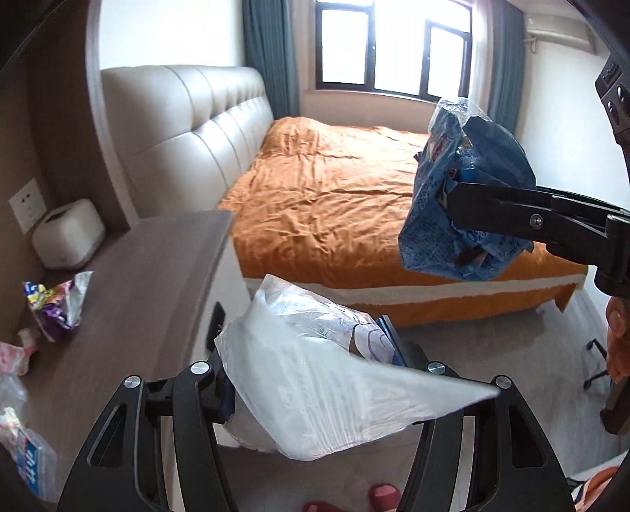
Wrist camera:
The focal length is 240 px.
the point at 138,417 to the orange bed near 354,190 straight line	40.1 in
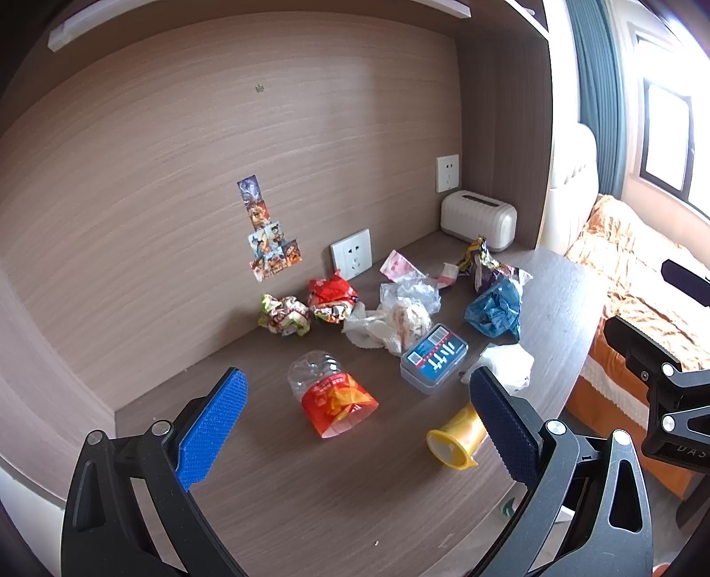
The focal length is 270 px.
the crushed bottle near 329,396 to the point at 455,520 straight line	7.8 in
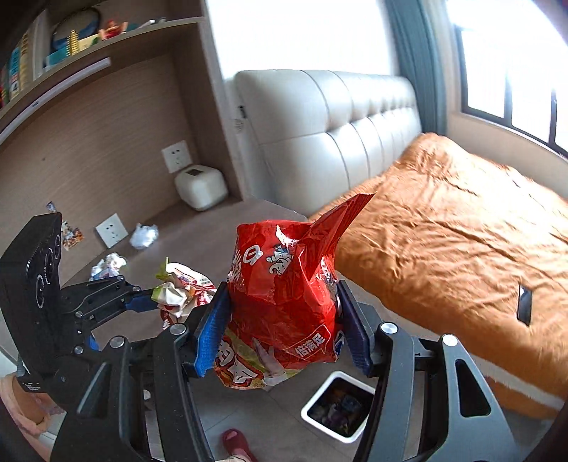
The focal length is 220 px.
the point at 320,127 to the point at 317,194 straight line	10.2 in
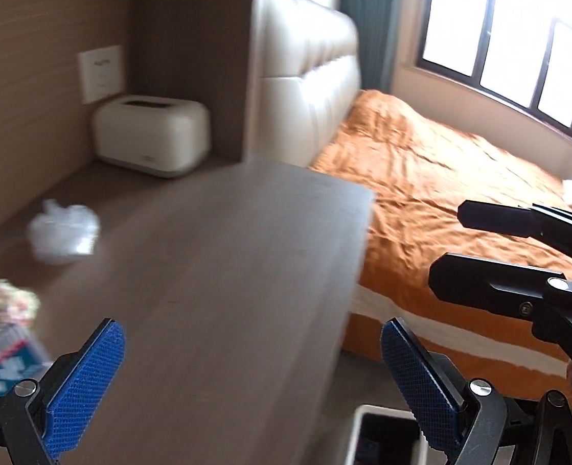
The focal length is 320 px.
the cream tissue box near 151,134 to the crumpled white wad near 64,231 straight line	7.2 in
